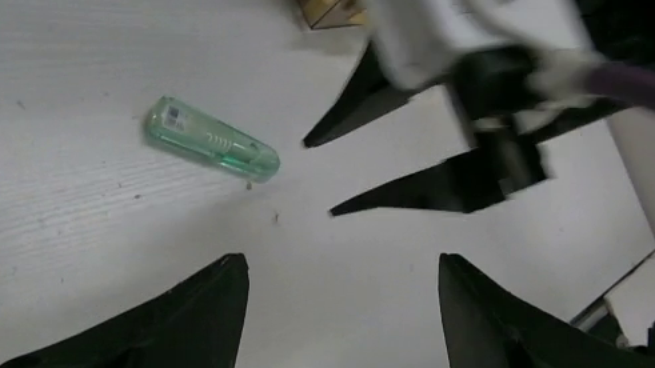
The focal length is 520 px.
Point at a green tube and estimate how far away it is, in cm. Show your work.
Position in the image: (211, 138)
Edges: (149, 111), (274, 173)
Apparent span = √((274 − 149)² + (173 − 111)²) = 140 px
Real span ≈ 8.5 cm
Distance from the camera = focal length × real span / apparent span = 520 × 8.5 / 140 = 31.6 cm
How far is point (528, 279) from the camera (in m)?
0.497
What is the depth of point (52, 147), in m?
0.270
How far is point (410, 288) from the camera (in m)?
0.398
